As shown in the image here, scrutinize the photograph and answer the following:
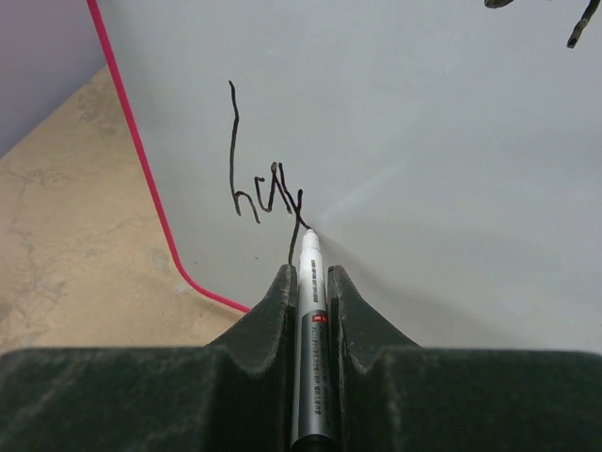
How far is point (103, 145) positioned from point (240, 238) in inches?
11.71

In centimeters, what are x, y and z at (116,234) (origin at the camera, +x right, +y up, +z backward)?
(-16.7, -0.7, -37.5)

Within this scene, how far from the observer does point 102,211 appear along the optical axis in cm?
39.5

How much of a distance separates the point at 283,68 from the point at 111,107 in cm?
40.7

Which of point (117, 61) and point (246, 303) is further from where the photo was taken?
point (246, 303)

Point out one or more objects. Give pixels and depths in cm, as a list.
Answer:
- whiteboard (477, 188): 14.9 cm
- second-line strokes (265, 193): 20.9 cm

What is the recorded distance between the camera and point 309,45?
153 mm

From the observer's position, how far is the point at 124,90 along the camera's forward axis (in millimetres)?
221

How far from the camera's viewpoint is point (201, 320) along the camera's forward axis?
30.5cm

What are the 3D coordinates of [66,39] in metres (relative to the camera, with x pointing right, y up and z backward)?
(-0.300, 0.239, -0.534)

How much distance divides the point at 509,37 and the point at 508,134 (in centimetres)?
3.0

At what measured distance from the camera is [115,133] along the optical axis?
0.47 m

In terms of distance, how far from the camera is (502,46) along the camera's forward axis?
12.0cm

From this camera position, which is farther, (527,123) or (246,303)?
(246,303)

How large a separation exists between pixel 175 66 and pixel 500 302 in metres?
0.18

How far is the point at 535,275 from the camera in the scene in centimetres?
15.5

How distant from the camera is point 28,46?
50.2cm

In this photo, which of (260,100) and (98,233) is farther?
(98,233)
